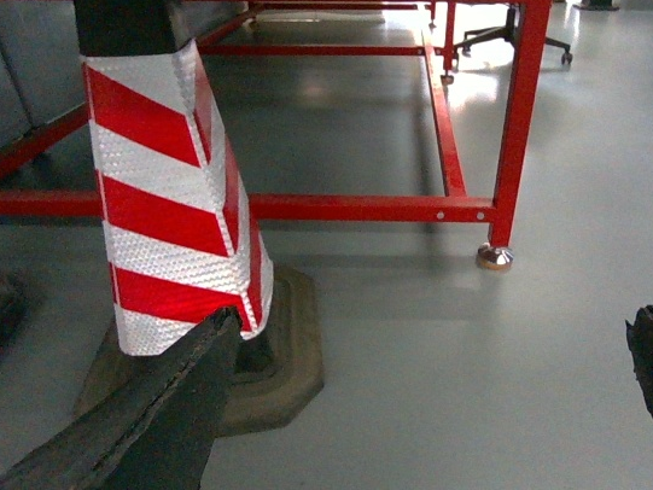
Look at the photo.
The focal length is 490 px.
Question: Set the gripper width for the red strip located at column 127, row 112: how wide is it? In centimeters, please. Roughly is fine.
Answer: 5 centimeters

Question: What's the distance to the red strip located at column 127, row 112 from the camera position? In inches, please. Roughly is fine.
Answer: 22 inches

